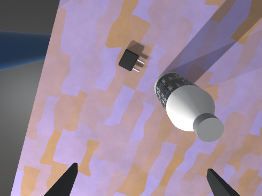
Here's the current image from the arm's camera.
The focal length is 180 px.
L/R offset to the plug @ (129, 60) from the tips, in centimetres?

left by 1.6

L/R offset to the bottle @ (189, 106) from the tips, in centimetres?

right by 6.2

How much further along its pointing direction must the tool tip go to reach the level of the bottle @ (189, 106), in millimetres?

88

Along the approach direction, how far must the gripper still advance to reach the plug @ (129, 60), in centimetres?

22.3

